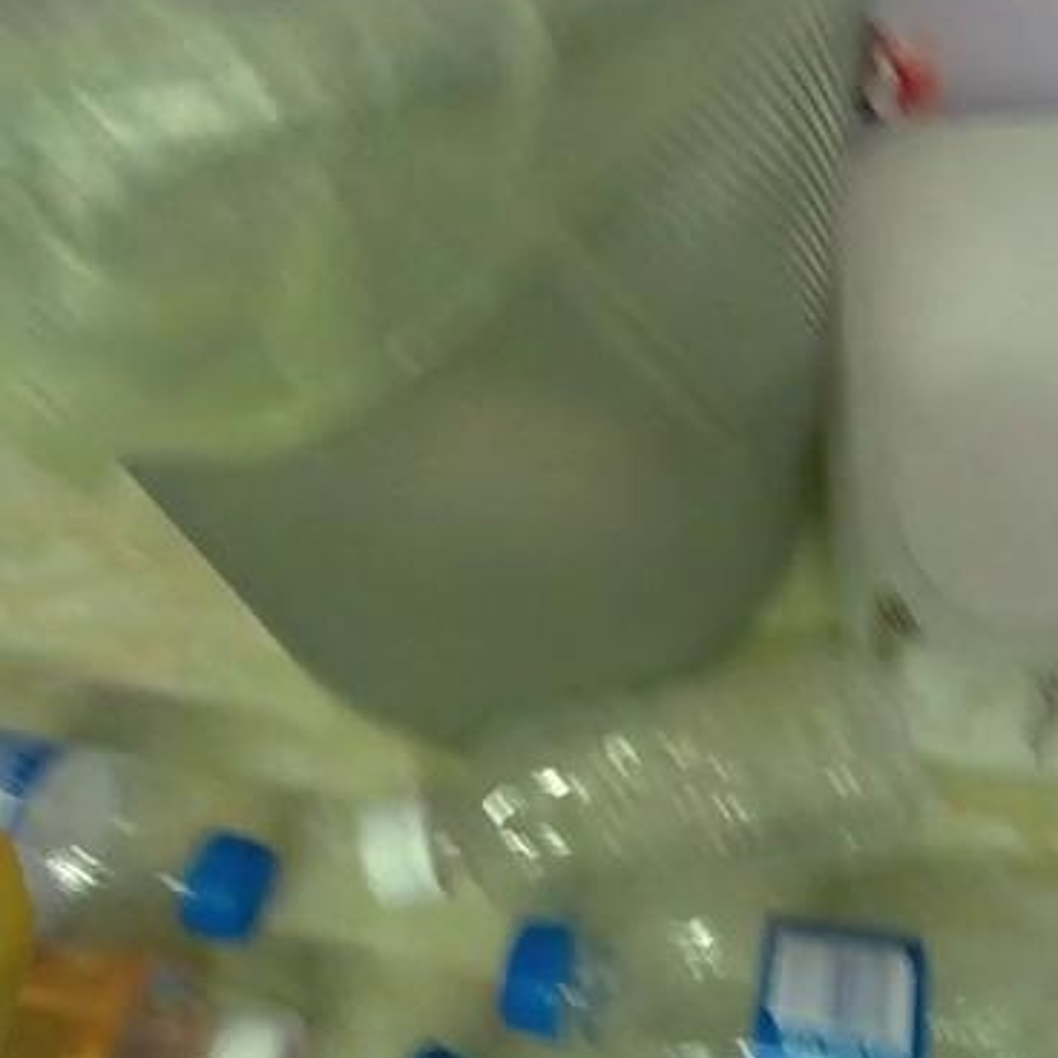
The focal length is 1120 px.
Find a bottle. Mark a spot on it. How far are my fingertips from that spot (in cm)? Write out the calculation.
Where the fingertips would meet: pixel (581, 871), depth ≈ 9.3 cm
Bottle: pixel (766, 763), depth ≈ 31.6 cm
Ahead = object depth - fingertip depth = 31.6 - 9.3 = 22.3 cm
Right of the fingertips ≈ 5.6 cm
Down from the fingertips ≈ 5.7 cm
Straight-line distance = √(ahead² + right² + down²) = √(22.3² + 5.6² + 5.7²) = 23.7 cm
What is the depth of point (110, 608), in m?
0.447
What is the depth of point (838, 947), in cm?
28.7
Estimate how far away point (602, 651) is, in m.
0.338
